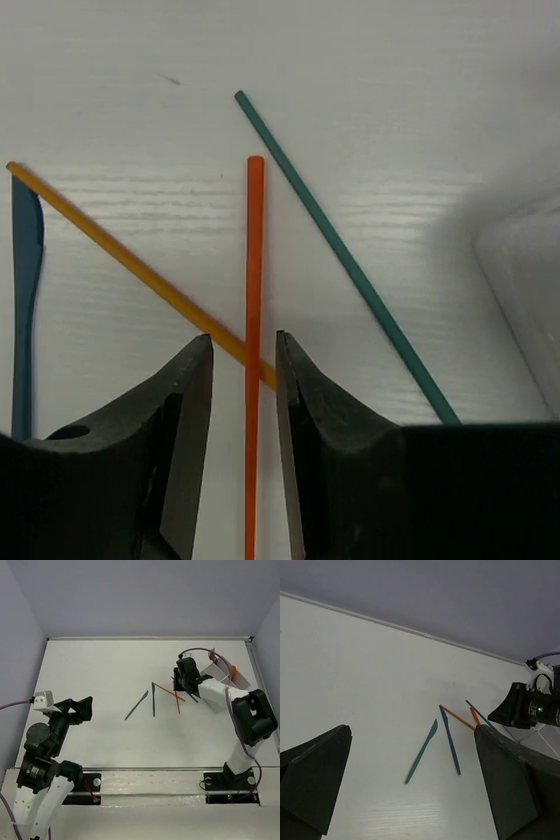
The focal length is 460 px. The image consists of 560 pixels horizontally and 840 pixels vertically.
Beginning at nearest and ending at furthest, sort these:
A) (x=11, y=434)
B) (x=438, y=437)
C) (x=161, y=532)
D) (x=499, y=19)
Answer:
(x=438, y=437) < (x=161, y=532) < (x=499, y=19) < (x=11, y=434)

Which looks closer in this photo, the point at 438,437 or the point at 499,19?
the point at 438,437

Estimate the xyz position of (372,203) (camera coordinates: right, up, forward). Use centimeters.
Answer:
(3.9, 3.2, 19.5)

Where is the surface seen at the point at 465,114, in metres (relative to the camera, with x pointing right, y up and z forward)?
(0.075, 0.067, 0.191)

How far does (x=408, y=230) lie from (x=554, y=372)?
0.08 metres

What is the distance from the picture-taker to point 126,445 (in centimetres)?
6.2

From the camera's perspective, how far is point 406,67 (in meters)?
0.19

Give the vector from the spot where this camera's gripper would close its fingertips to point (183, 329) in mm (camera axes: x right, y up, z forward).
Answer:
(-31, -2, 55)

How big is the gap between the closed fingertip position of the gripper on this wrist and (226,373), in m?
0.06

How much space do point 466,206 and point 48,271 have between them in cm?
18.4

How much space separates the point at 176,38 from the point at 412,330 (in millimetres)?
160

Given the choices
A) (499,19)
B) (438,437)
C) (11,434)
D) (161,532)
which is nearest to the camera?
(438,437)

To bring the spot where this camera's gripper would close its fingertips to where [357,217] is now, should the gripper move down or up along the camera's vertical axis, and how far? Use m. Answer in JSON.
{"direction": "up", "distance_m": 0.047}

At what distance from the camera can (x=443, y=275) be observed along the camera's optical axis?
19.7 cm

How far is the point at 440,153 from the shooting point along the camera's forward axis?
19.2 cm

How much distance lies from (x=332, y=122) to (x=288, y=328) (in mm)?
89

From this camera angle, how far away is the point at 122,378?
20.7 cm

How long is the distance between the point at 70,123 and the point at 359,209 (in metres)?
0.13

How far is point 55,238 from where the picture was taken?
0.20 metres

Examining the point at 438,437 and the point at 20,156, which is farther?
the point at 20,156

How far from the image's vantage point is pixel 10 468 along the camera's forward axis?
3.7 cm

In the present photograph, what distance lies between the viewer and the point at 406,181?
19.4 cm

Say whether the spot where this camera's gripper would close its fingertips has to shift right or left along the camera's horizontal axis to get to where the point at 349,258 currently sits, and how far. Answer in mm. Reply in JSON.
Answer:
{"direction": "right", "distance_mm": 41}

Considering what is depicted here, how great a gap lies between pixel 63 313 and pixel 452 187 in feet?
0.58

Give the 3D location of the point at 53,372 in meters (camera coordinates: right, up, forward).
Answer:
(-0.105, -0.043, 0.208)

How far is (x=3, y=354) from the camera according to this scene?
209mm

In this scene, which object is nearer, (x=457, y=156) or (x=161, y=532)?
(x=161, y=532)
